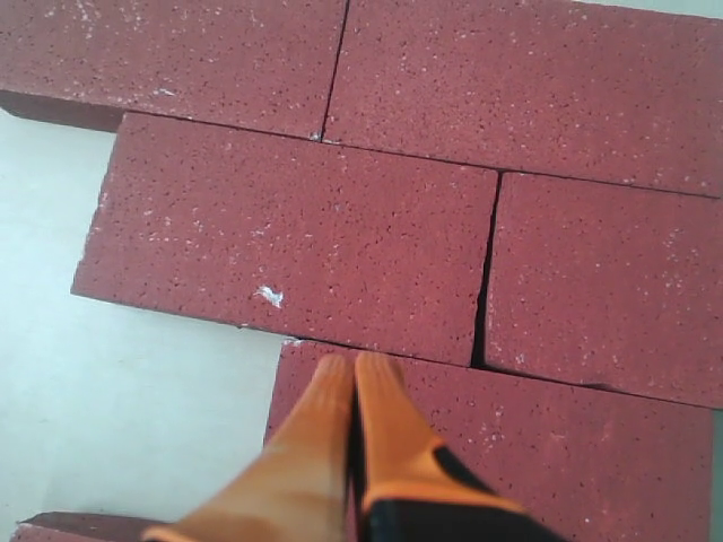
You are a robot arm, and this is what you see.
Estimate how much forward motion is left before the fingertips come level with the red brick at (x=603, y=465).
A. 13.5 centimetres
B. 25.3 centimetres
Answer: A
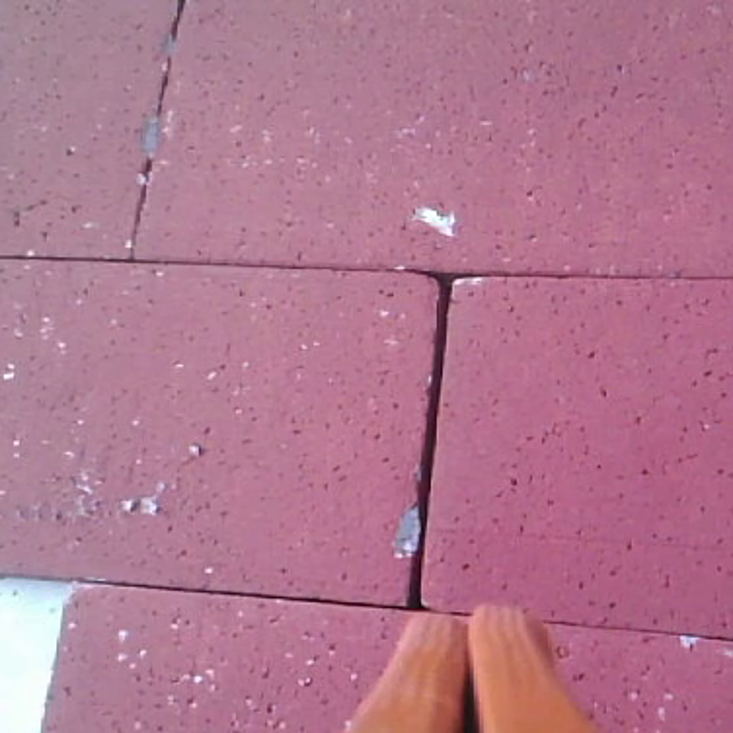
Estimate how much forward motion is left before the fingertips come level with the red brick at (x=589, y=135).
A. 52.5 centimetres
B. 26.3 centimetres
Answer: B
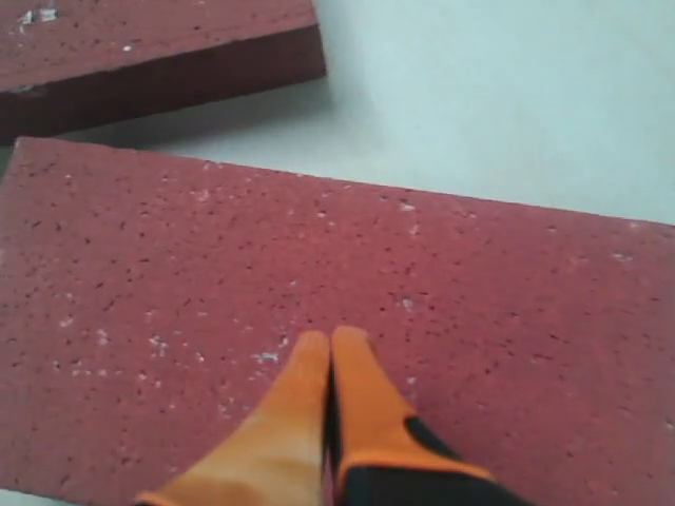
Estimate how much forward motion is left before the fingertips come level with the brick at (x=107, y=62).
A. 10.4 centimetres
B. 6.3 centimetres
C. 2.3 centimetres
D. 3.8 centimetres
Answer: A
